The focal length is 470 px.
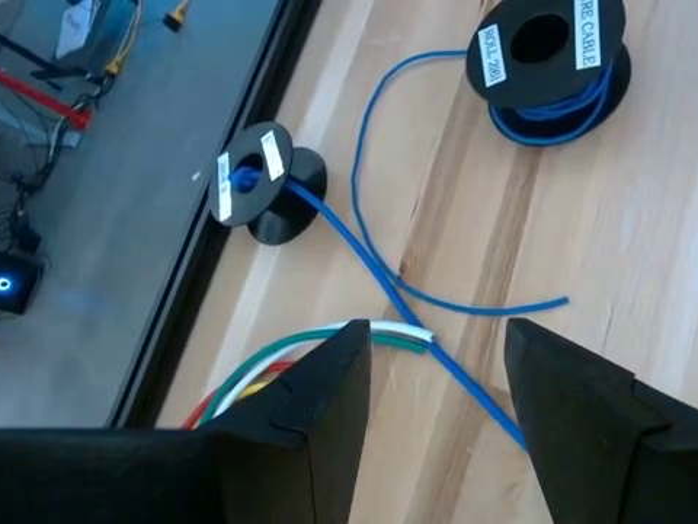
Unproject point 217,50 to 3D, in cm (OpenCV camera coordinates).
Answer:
(-58.3, -94.6, 215.9)

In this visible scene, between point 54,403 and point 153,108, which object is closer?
point 54,403

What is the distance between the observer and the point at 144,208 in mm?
2042

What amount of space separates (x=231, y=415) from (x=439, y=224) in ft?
0.619

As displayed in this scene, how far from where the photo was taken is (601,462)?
2.45 inches

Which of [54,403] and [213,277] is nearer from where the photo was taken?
[213,277]

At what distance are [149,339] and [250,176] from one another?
5.00 inches

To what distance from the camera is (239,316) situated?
0.981 ft

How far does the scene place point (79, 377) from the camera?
188.4 cm

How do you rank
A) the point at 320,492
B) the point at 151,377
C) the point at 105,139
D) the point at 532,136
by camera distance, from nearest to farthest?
the point at 320,492 → the point at 532,136 → the point at 151,377 → the point at 105,139

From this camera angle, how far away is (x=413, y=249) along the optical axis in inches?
9.56

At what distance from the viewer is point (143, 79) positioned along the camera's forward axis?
2476 mm

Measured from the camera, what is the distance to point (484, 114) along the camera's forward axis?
245 mm

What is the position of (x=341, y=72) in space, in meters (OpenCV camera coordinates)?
(-0.005, -0.129, 0.322)

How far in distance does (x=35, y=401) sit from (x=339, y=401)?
2361mm

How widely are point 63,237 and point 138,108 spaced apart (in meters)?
0.721

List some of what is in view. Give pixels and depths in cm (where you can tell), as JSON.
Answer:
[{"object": "blue cord", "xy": [396, 281]}, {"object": "small black spool", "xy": [262, 184], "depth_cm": 27.5}]

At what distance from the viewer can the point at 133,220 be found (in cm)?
206.1
